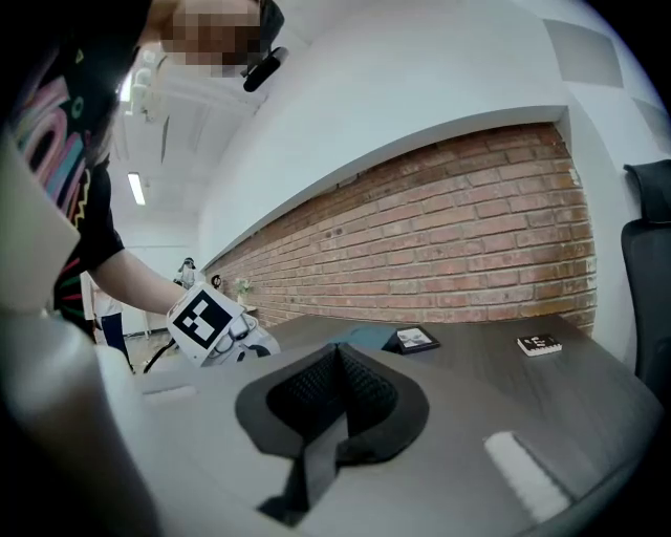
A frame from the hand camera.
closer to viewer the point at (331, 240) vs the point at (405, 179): the point at (405, 179)
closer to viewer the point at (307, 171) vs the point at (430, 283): the point at (430, 283)
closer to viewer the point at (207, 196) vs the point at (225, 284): the point at (225, 284)
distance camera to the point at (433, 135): 16.1 inches
